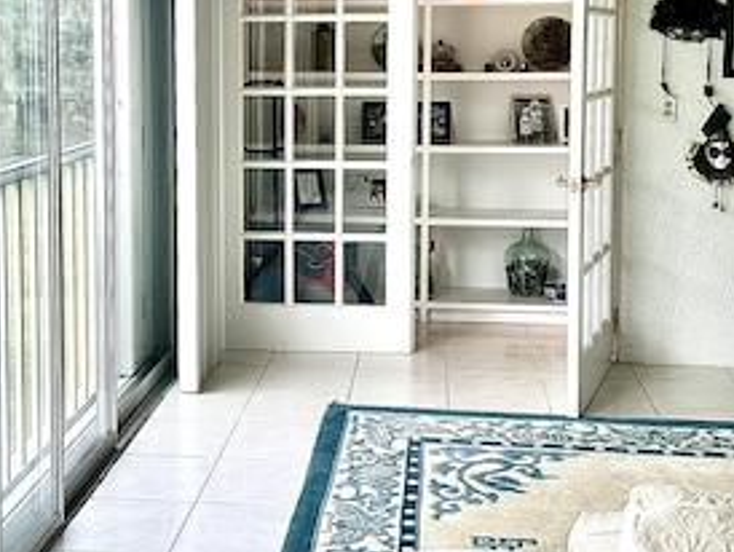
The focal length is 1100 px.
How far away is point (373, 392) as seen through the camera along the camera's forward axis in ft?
15.1

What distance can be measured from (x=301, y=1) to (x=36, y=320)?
2.15 meters

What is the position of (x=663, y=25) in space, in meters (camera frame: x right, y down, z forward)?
(1.27, -1.08, 4.74)

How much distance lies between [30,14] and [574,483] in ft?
7.27

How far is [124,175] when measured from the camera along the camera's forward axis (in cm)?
411

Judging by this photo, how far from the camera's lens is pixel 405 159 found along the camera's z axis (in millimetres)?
4958

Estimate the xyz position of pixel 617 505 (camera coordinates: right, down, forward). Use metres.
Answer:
(0.74, 0.68, 3.47)

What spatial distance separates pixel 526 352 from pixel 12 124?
10.2 feet

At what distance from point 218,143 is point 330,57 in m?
0.64

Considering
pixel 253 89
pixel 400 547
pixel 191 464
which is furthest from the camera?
pixel 253 89

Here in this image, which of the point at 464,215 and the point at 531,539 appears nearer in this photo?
the point at 531,539

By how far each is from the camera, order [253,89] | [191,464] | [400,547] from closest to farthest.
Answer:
[400,547]
[191,464]
[253,89]

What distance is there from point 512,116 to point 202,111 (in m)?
1.83

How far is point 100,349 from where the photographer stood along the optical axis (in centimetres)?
372

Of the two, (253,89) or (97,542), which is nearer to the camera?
(97,542)

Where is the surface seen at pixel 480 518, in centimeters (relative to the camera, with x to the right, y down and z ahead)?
(33, 70, 337)

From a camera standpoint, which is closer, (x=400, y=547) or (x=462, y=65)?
(x=400, y=547)

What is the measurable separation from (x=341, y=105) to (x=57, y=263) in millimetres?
2150

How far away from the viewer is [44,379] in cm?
332

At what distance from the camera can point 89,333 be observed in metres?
4.04

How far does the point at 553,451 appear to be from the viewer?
396cm

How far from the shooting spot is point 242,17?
192 inches

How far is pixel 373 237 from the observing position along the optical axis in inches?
199
